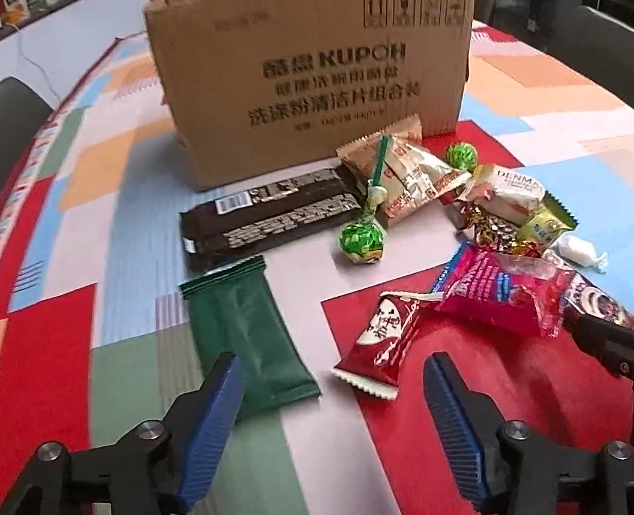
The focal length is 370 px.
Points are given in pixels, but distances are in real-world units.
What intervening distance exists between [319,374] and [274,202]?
0.115m

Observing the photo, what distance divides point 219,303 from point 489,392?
14.7cm

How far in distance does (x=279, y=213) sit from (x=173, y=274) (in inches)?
3.12

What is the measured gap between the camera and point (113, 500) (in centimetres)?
5.2

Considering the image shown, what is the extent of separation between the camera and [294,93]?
0.235 metres

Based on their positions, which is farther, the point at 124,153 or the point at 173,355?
the point at 124,153

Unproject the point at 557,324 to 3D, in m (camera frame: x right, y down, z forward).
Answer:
(0.109, 0.030, 0.140)

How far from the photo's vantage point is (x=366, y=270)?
0.695 ft

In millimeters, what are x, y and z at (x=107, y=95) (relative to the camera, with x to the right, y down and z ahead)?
(-346, -267, 495)

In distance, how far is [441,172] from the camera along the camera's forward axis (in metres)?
0.226

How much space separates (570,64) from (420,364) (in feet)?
2.280

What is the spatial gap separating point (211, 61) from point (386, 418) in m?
0.223

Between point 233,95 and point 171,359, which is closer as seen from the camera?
point 171,359

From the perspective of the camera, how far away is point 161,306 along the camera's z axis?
0.210 m

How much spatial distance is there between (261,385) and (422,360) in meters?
0.079

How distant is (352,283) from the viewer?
207mm

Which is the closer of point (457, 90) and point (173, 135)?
point (457, 90)

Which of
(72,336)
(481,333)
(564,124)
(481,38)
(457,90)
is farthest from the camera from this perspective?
(481,38)

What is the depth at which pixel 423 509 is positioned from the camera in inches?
4.90

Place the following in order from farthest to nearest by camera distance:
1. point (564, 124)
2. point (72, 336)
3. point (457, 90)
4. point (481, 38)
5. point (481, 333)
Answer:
point (481, 38) → point (564, 124) → point (457, 90) → point (72, 336) → point (481, 333)

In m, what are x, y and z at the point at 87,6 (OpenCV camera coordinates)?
(-1.189, -1.285, 1.286)

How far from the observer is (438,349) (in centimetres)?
17.4

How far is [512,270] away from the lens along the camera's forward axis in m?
0.166
